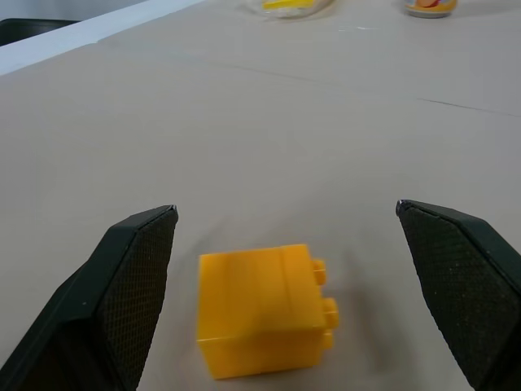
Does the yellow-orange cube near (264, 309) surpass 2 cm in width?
yes
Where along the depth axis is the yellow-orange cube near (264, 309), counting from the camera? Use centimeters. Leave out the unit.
10.1
